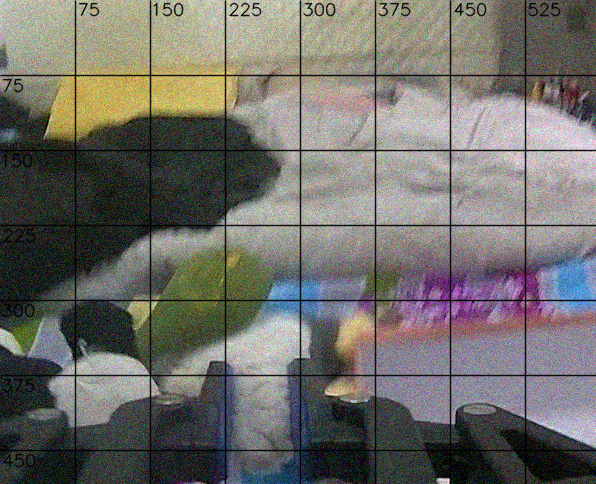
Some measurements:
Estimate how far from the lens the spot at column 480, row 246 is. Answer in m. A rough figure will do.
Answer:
0.79
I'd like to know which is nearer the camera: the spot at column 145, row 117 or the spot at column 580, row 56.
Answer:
spot at column 145, row 117
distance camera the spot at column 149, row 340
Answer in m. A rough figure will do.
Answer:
0.53
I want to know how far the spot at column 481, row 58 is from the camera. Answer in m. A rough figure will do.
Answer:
1.97
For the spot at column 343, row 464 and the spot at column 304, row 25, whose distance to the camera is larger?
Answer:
spot at column 304, row 25
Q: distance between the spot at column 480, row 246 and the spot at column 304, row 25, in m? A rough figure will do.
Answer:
1.38
